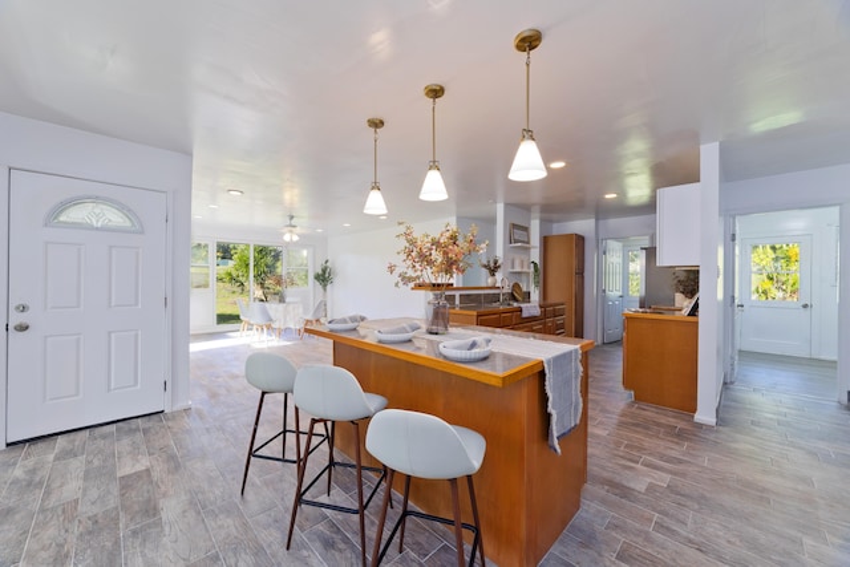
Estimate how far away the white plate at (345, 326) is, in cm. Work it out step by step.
Edges: (326, 326), (359, 325)
True span ~ 21.9 cm
Span in pixels = sqrt((359 - 326)**2 + (326 - 325)**2) = 33 px
Focal length ~ 350 px
Depth = focal length * true span / span in pixels = 350 * 21.9 / 33 = 232.3 cm
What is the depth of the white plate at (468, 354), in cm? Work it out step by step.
Edges: (439, 351), (490, 355)
True span ~ 22.1 cm
Span in pixels = sqrt((490 - 439)**2 + (355 - 351)**2) = 51 px
Depth = focal length * true span / span in pixels = 350 * 22.1 / 51 = 151.7 cm
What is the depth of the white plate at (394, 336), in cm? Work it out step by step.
Edges: (375, 337), (413, 338)
True span ~ 20.9 cm
Span in pixels = sqrt((413 - 375)**2 + (338 - 337)**2) = 38 px
Depth = focal length * true span / span in pixels = 350 * 20.9 / 38 = 192.5 cm
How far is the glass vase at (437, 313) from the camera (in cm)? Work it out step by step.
Edges: (437, 291), (437, 334)
True span ~ 28.1 cm
Span in pixels = 334 - 291 = 43 px
Depth = focal length * true span / span in pixels = 350 * 28.1 / 43 = 228.7 cm
